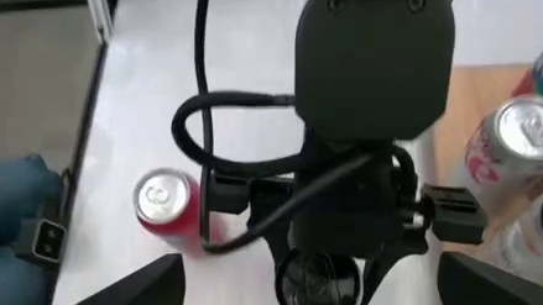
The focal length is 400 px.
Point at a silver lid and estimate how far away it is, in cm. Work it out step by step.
Pixel: (161, 194)
Edge pixels: (162, 169), (162, 222)
Apparent size = 222 - 169 = 53 px
Actual size ≈ 5.0 cm
Depth = focal length × actual size / apparent size = 400 × 5.0 / 53 = 37.7 cm
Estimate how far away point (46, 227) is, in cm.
45.5
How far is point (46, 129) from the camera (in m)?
1.482
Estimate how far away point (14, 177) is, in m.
0.649
